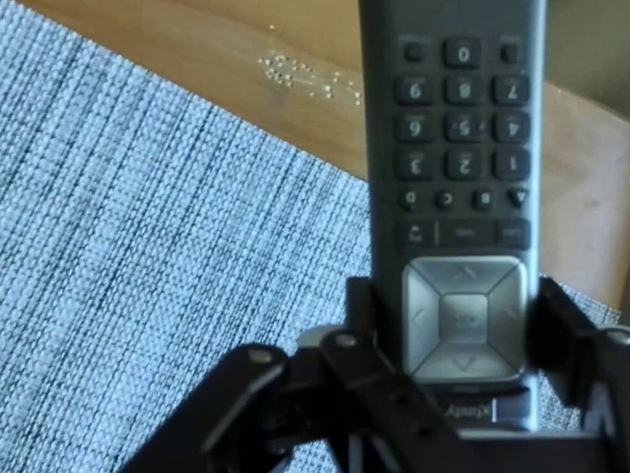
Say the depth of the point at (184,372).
Close to 0.234 metres.
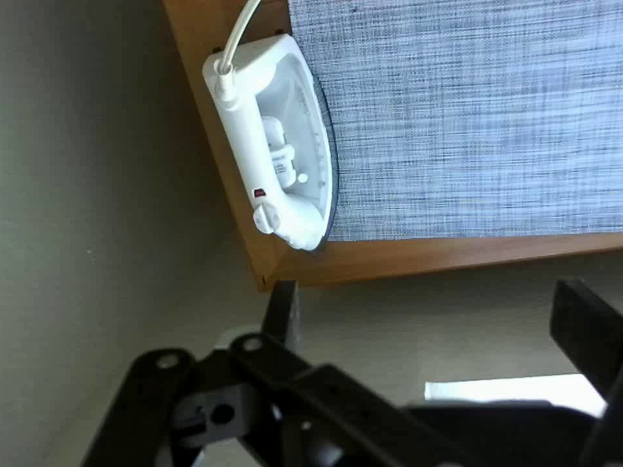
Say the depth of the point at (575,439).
Close to 0.083 metres.
